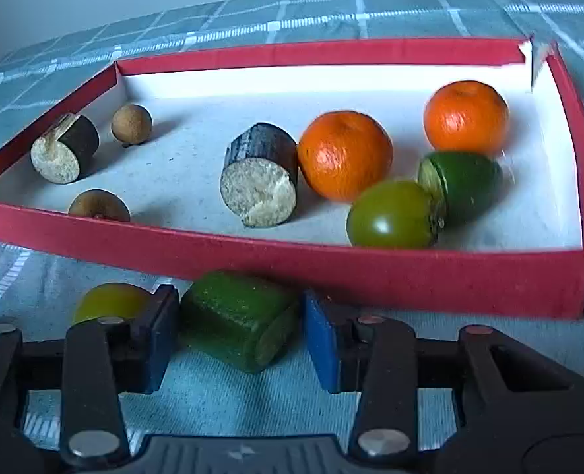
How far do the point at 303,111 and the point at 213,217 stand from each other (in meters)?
0.11

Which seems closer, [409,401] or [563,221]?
[409,401]

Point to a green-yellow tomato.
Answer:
[111, 302]

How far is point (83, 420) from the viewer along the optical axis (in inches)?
2.43

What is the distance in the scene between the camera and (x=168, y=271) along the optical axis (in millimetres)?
205

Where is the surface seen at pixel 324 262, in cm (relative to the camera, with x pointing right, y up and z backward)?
(1.1, -0.8, -16.6)

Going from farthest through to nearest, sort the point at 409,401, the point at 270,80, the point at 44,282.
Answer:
the point at 270,80 > the point at 44,282 > the point at 409,401

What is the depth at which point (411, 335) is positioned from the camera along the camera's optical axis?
0.09 meters

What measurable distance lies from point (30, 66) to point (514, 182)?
557mm

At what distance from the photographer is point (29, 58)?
1.992 ft

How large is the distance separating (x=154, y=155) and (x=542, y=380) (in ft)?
0.87

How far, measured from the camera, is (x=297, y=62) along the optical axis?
0.32 metres

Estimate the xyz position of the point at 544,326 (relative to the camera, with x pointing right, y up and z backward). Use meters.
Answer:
(0.092, -0.034, -0.161)

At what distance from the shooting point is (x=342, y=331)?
0.10m

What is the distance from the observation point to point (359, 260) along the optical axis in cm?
16.1

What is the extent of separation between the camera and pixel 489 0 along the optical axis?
45.6 centimetres

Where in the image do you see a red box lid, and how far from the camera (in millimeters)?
[377, 275], 165 millimeters

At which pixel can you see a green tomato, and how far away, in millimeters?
(394, 214), 179 millimeters

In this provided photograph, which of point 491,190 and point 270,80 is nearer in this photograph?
point 491,190

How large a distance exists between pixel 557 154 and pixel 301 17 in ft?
1.16
